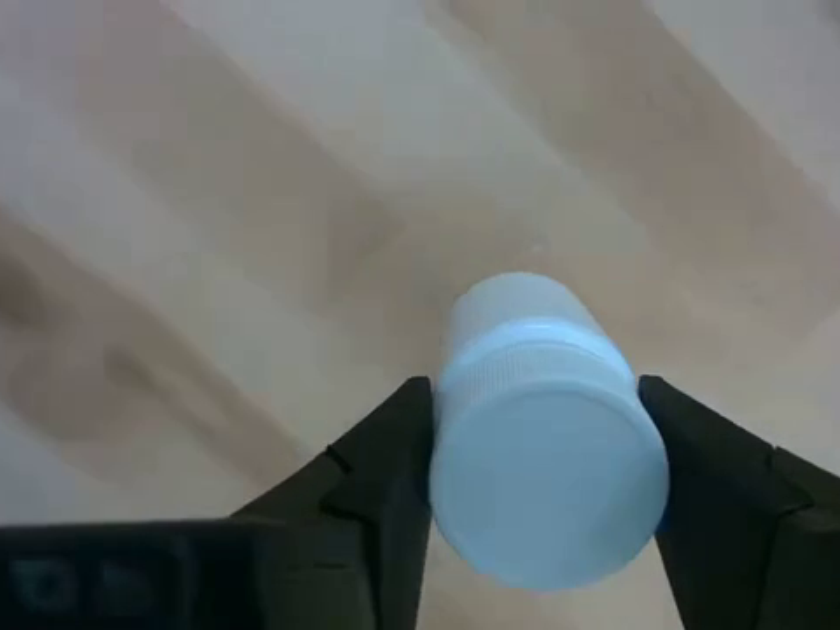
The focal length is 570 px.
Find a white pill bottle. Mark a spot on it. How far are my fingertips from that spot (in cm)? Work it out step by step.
Where the fingertips would meet: pixel (548, 406), depth ≈ 10.9 cm
White pill bottle: pixel (546, 464), depth ≈ 8.2 cm
Ahead = object depth - fingertip depth = 8.2 - 10.9 = -2.7 cm
Right of the fingertips ≈ -0.3 cm
Down from the fingertips ≈ 0.4 cm
Distance = √(ahead² + right² + down²) = √((-2.7)² + (-0.3)² + 0.4²) = 2.7 cm
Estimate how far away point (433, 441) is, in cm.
8.8
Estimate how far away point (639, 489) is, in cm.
8.4
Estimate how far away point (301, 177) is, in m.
0.16
